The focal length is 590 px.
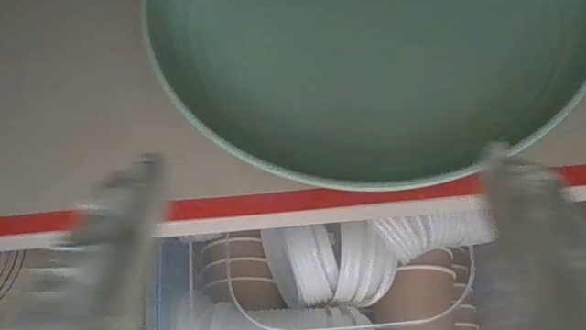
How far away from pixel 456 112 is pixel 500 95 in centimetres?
1.9

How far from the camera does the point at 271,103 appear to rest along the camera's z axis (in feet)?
0.886

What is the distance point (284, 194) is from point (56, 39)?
0.147 m

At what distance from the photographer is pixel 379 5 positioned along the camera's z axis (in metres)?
0.301

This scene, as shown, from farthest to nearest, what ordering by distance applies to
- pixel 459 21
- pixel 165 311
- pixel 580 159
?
pixel 165 311, pixel 459 21, pixel 580 159

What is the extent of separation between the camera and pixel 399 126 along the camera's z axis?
0.849 ft

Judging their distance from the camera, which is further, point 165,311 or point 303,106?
point 165,311

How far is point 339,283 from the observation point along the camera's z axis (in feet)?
1.478

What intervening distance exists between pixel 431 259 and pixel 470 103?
250 mm

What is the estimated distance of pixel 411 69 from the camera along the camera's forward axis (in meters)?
0.279

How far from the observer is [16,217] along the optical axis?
0.257 m

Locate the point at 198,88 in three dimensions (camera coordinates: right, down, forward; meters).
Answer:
(-0.042, -0.034, 0.265)

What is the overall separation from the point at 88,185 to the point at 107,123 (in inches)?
1.27

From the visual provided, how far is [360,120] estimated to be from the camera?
0.867 ft

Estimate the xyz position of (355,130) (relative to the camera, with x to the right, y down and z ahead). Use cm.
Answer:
(2.7, -1.4, 26.0)

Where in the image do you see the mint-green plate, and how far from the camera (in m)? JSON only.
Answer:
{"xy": [380, 23], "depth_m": 0.296}

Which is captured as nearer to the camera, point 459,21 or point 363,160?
point 363,160

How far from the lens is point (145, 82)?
283 mm
